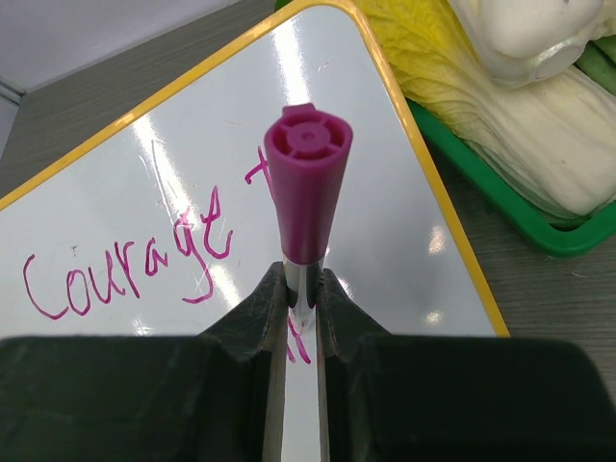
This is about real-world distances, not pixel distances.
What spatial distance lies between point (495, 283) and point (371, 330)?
209 millimetres

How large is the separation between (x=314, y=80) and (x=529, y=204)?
0.147m

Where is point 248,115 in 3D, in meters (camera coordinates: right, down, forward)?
(-0.030, -0.057, 0.187)

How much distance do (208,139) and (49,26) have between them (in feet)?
1.984

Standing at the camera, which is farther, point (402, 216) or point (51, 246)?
point (51, 246)

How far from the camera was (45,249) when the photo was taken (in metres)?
0.238

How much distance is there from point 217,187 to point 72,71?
2.052 feet

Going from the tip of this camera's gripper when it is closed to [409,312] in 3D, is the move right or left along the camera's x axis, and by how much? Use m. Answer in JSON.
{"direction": "right", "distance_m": 0.052}

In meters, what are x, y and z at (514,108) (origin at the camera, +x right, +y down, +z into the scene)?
(0.116, -0.069, 0.211)

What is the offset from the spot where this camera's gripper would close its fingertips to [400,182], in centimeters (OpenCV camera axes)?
(4.5, -4.0, 2.6)

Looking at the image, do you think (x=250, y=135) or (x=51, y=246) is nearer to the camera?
(x=250, y=135)

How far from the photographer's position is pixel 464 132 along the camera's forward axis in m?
0.242

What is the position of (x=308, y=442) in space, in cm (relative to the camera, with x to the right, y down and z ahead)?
(-0.1, 12.2, 21.6)

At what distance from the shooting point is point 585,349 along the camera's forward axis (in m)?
0.225

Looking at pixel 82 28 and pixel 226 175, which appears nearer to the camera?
pixel 226 175

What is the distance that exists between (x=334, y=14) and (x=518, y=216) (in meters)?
0.143

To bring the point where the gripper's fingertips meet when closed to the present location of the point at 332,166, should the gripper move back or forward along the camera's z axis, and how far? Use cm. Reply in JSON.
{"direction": "back", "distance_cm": 9.3}

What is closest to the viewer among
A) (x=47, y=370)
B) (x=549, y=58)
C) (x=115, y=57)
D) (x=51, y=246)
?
(x=47, y=370)

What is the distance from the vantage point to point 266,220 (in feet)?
0.645

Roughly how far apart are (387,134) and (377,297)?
8.0cm

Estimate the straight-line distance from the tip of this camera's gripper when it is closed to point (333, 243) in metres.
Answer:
0.044

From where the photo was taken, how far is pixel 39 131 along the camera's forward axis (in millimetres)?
623

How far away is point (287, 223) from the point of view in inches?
2.88

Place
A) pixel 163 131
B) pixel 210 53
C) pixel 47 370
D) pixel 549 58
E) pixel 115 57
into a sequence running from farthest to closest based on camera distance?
pixel 115 57
pixel 210 53
pixel 163 131
pixel 549 58
pixel 47 370

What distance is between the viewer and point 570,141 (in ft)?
0.645

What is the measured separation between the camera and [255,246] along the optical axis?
20.1cm

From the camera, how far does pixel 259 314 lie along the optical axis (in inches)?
3.68
